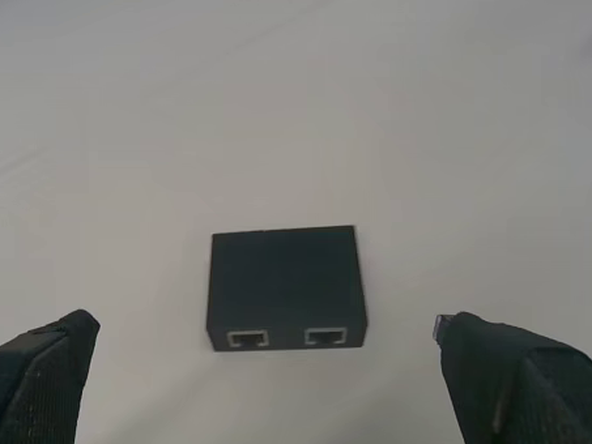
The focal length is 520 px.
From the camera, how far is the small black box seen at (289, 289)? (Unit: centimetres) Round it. It's roughly 17 centimetres from the lens.
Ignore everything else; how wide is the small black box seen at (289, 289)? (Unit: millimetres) Somewhere near 52 millimetres.
